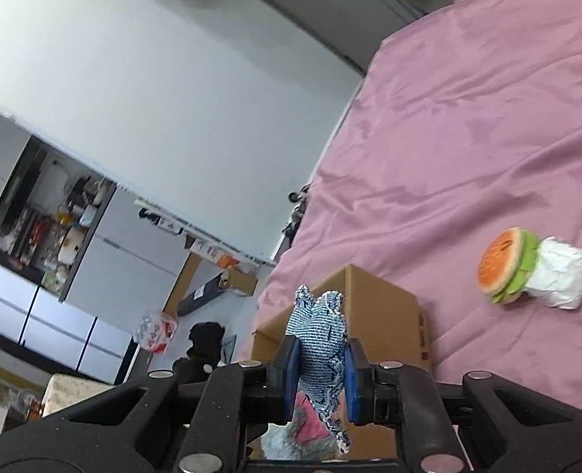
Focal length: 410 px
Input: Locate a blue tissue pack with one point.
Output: Not visible.
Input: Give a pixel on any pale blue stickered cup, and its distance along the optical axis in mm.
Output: Not in view.
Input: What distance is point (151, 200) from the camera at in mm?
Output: ~1452 mm.
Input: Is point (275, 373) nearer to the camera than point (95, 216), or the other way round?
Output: Point (275, 373).
